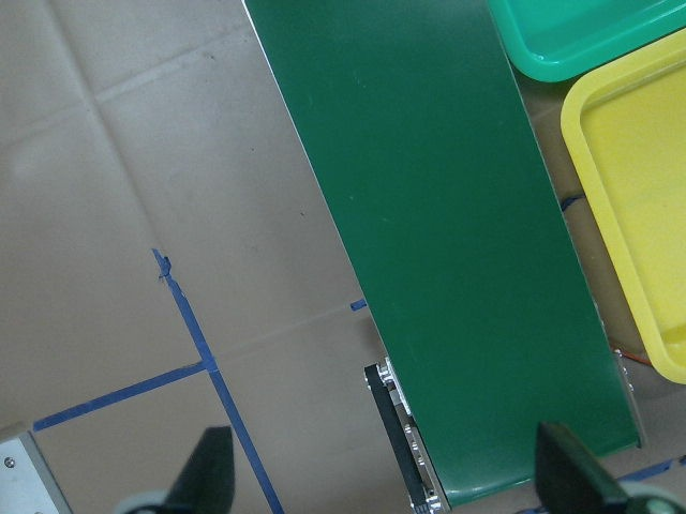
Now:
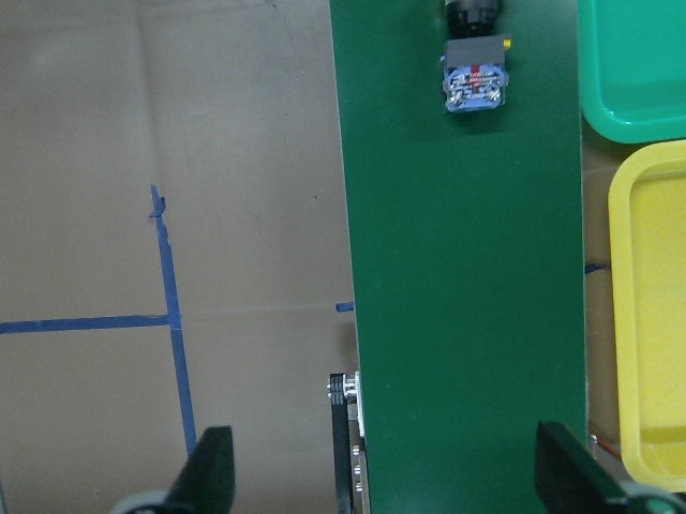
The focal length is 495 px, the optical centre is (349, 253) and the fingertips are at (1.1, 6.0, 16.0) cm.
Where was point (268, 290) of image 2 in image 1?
[285, 311]
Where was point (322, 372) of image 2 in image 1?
[356, 369]
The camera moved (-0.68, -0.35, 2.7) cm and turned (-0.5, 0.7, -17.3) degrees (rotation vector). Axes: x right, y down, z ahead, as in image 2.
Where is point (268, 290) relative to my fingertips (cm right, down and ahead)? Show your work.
In image 1: (285, 311)
Lens distortion: small
Corrected for the turn = (285, 311) rotated by (0.5, -0.7, 17.3) degrees = (265, 284)
Disparity in y = 284 - 290 = -6 px, too small to triangulate
Depth by eye ≈ 40.8 cm
Right of the camera = (x - centre x) × depth / focal length = (268 - 349) × 40.8 / 495 = -6.7 cm
Down from the camera = (y - centre y) × depth / focal length = (290 - 253) × 40.8 / 495 = 3.0 cm
From the fingertips = (right, down, depth) - fingertips = (-6.7, 3.0, 40.8) - (1.1, 6.0, 16.0) = (-7.8, -3.0, 24.8) cm
If I closed now, would that point be between the fingertips? no
